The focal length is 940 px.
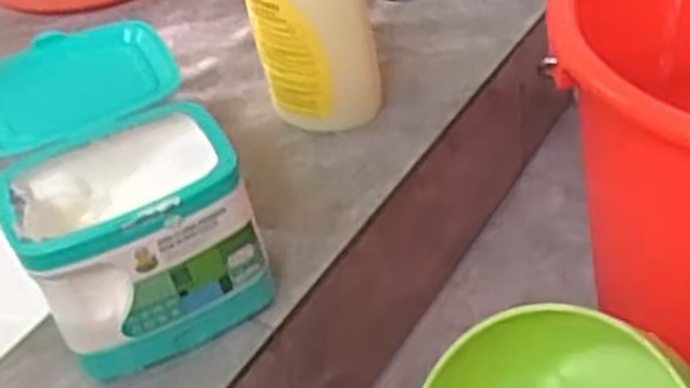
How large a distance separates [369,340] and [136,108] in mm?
279

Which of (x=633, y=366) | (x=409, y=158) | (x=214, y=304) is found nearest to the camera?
(x=633, y=366)

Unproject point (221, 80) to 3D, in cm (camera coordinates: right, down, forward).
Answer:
(-11.5, -10.8, 91.9)

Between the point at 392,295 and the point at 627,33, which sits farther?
the point at 392,295

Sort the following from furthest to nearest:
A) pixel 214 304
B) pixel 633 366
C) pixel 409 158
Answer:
pixel 409 158
pixel 214 304
pixel 633 366

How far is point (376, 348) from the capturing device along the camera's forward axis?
82.9 centimetres

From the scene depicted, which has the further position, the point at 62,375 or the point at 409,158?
the point at 409,158

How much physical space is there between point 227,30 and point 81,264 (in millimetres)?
420

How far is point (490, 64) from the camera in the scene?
892 mm

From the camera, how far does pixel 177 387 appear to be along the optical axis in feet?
2.172

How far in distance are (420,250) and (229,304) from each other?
23.0 centimetres

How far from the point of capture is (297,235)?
75.8 cm

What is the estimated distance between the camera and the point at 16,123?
697mm

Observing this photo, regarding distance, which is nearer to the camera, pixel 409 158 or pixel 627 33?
pixel 627 33

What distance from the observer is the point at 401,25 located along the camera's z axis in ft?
3.118

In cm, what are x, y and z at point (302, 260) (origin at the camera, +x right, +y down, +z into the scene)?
(-3.1, 5.1, 73.5)

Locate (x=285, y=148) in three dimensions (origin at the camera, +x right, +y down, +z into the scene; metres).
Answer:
(-0.051, -0.040, 0.838)

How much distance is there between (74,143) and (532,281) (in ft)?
1.477

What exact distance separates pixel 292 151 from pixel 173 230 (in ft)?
0.767

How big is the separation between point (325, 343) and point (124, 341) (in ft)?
0.565

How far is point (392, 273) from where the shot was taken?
0.816m

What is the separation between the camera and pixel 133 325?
64.4 cm

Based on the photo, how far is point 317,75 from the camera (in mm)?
795
